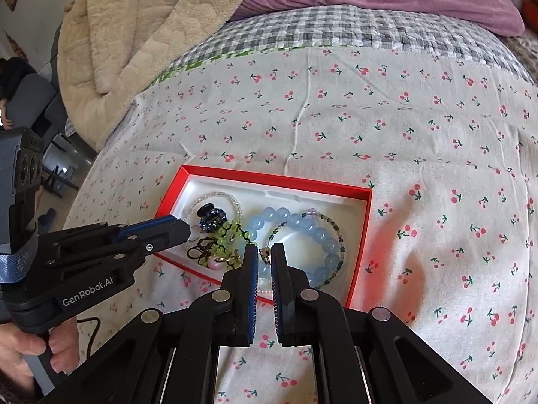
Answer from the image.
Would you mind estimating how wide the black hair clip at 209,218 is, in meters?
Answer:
The black hair clip at 209,218 is approximately 0.023 m in width.
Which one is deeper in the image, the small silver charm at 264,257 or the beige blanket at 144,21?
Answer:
Between the small silver charm at 264,257 and the beige blanket at 144,21, the one that lies farther from the camera is the beige blanket.
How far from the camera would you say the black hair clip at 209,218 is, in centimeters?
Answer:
The black hair clip at 209,218 sits 18.8 cm from the camera.
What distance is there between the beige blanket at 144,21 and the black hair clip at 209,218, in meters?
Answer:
A string stretched from the beige blanket at 144,21 to the black hair clip at 209,218 would measure 0.726 m.
